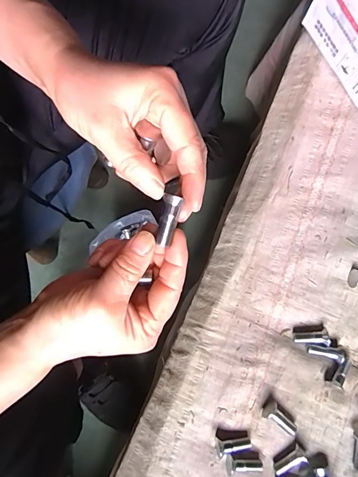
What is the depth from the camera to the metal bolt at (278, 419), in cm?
36.8
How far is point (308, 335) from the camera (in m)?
0.379
